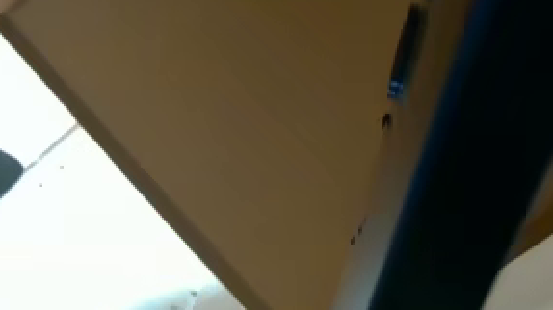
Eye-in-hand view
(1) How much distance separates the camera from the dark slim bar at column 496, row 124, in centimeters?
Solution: approx. 5.1 cm
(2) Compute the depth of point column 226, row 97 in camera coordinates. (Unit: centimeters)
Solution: approx. 99.5 cm
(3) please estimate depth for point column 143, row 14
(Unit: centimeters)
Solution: approx. 96.7 cm
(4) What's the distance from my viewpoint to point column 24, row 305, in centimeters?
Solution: approx. 293.8 cm
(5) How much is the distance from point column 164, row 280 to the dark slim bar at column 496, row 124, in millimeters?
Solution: approx. 2911 mm
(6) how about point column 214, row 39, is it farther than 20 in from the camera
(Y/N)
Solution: Y
